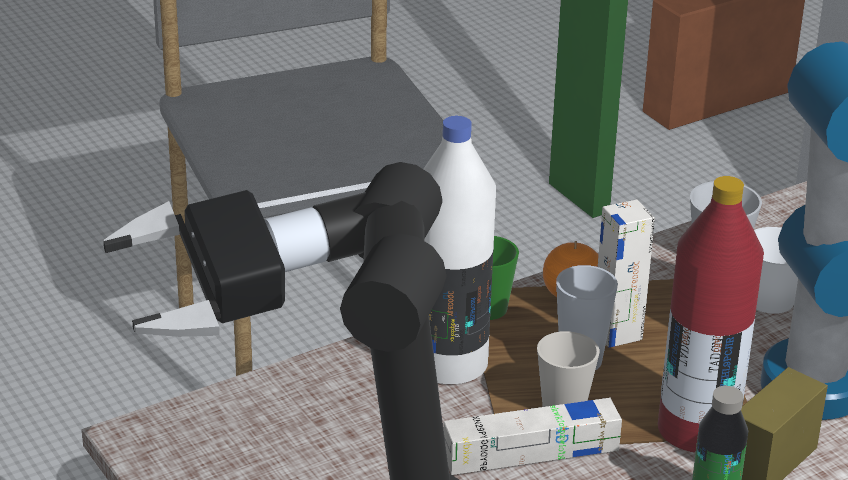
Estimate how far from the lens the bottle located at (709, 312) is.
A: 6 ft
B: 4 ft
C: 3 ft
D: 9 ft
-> A
